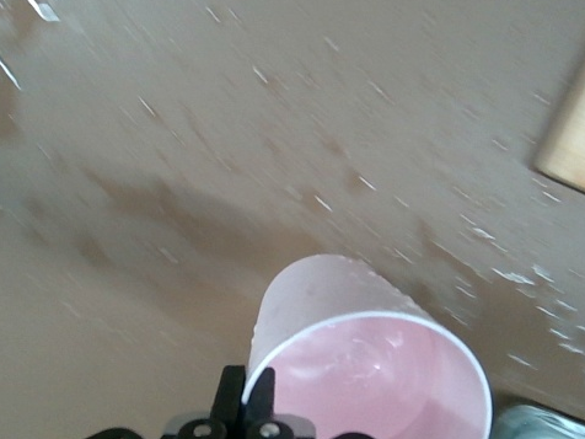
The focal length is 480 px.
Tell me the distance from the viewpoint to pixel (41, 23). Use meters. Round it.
0.28 meters
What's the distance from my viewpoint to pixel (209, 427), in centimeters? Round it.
12 centimeters
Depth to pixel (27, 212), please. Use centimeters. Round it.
30 centimeters
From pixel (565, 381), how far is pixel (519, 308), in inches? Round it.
3 inches
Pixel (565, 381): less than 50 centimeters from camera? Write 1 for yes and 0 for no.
1
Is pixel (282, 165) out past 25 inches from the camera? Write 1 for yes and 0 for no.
0
